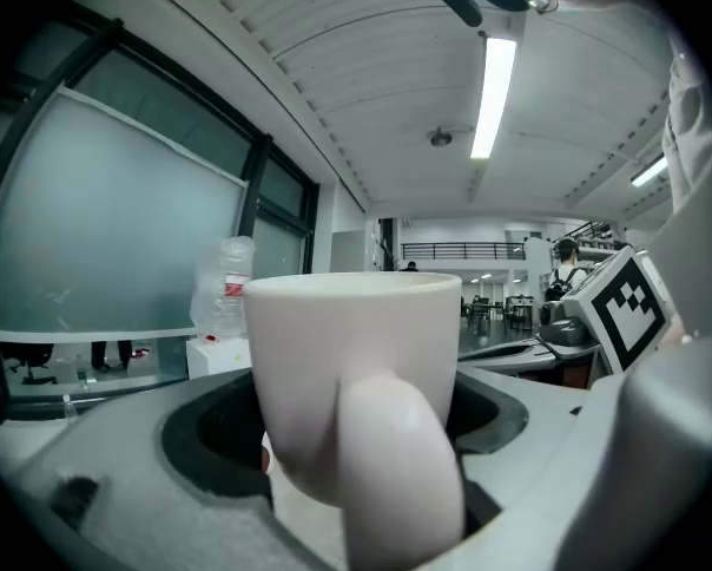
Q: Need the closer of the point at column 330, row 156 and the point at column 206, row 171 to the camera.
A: the point at column 206, row 171
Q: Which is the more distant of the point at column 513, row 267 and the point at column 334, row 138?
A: the point at column 513, row 267
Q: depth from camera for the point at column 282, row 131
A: around 1.24 m
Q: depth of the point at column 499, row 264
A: around 6.05 m
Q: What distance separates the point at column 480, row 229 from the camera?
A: around 6.12 m
